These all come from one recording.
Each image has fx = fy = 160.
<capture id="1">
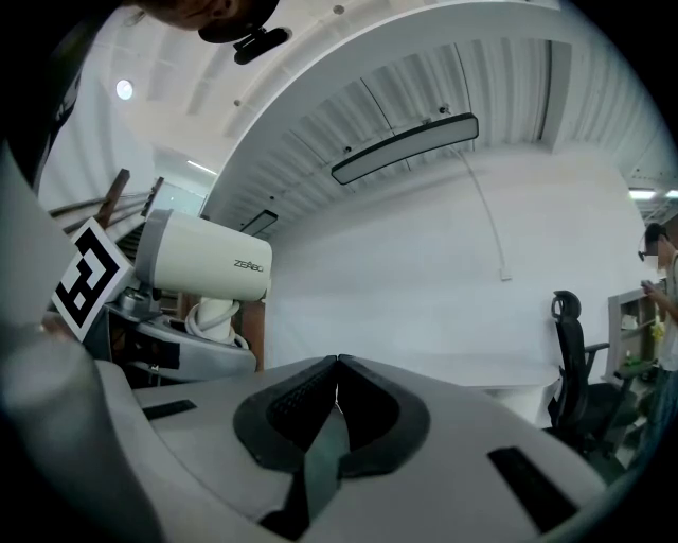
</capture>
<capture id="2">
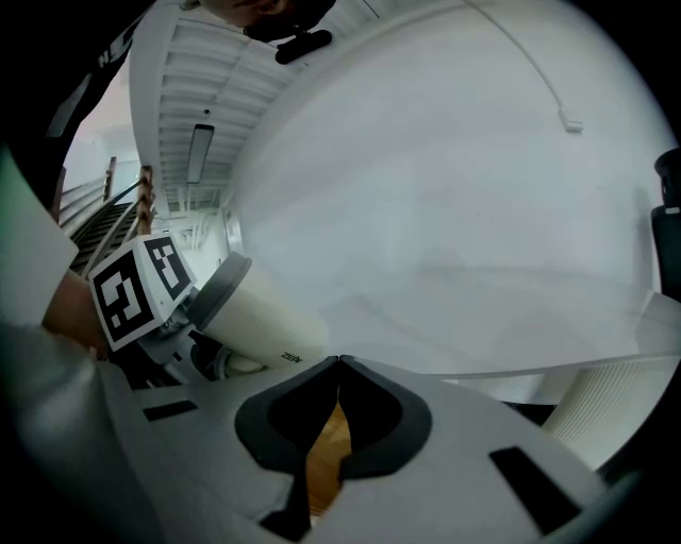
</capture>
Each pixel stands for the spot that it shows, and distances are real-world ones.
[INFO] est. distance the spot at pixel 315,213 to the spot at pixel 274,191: 2.3 ft.
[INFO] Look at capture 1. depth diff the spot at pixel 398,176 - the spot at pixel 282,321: -2.3 ft.
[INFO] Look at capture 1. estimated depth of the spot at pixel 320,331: 6.3 ft.
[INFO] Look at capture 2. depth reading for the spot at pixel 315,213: 3.6 ft.
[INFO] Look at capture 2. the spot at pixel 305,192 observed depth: 3.7 ft.
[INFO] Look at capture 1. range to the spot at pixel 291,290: 8.1 ft.
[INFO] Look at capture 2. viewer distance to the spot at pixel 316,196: 3.5 ft.
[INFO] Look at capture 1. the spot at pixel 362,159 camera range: 3.9 ft.
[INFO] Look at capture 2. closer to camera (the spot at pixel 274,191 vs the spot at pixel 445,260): The spot at pixel 445,260.
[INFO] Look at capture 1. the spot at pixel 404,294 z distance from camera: 4.7 ft.
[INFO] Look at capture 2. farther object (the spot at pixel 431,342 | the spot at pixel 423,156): The spot at pixel 431,342.
